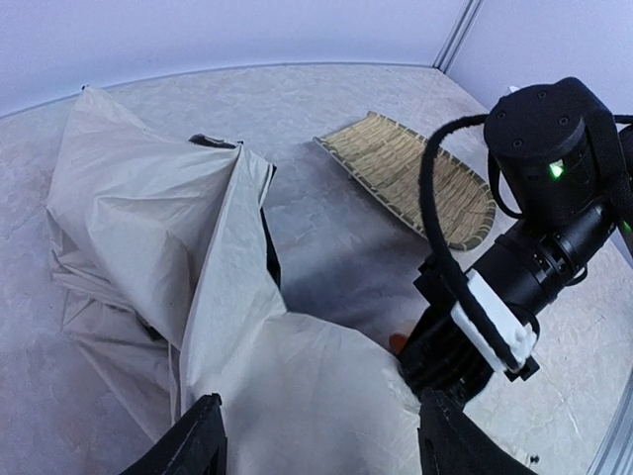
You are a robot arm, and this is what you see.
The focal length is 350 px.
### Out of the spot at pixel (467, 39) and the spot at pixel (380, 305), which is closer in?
The closer one is the spot at pixel (380, 305).

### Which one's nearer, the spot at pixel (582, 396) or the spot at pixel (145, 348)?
The spot at pixel (145, 348) sits closer.

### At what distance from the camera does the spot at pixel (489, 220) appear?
Depth: 36.5 cm.

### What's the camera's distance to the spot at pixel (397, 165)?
About 41.3 cm from the camera.

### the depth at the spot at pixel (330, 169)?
Maybe 39.3 cm.

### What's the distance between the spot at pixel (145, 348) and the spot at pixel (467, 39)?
Close to 90.3 cm.

